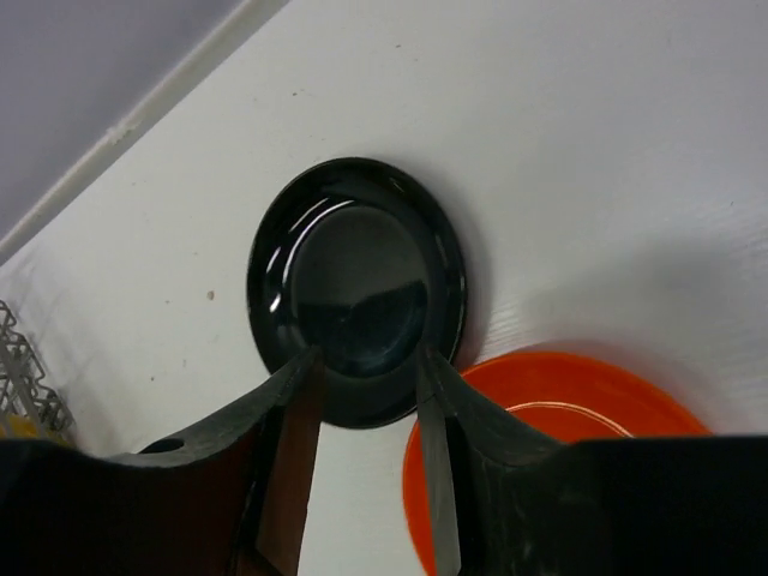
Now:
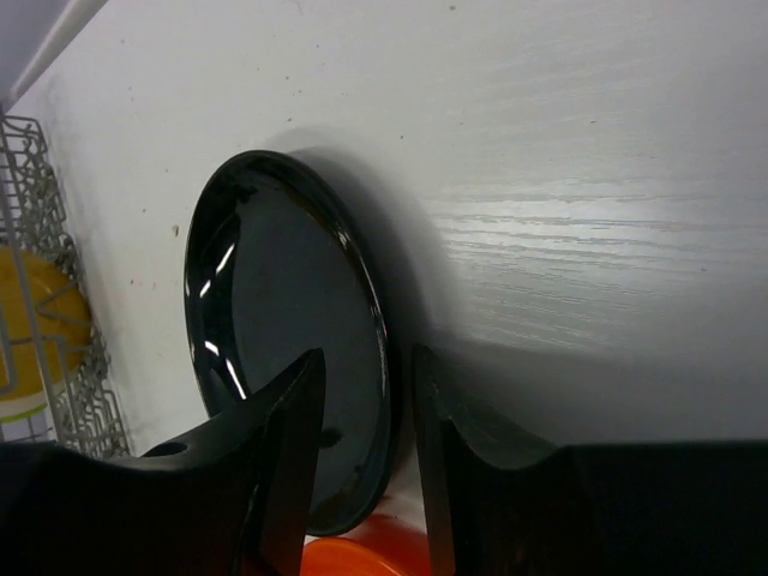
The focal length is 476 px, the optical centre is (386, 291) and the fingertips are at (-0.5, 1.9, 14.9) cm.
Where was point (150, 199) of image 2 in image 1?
[174, 288]
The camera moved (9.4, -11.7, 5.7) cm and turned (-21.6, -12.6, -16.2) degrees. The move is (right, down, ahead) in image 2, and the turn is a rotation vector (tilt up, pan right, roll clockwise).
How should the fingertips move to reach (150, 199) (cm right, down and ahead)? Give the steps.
Match in image 1: (174, 288)
Lens distortion: small
Without the rotation = (174, 288) rotated by (21.6, 12.6, 16.2) degrees = (311, 60)
Disparity in x = 311 - 150 = 161 px
Pixels from centre = 311 - 386 = -75 px
Depth = (focal length * move right - pixels from centre * move ahead) / disparity = (476 * 9.4 - (-75) * 5.7) / 161 = (4474.4 - (-427.5)) / 161 = 4901.9 / 161 = 30.4 cm
Right of the camera = (x - centre x) * depth / focal length = (150 - 386) * 30.4 / 476 = -15.1 cm
Down from the camera = (y - centre y) * depth / focal length = (199 - 291) * 30.4 / 476 = -5.9 cm
From the fingertips = (right, down, depth) - fingertips = (-15.1, -5.9, 30.4) - (-0.5, 1.9, 14.9) = (-14.6, -7.8, 15.5) cm
Is that point where the fingertips would close? no
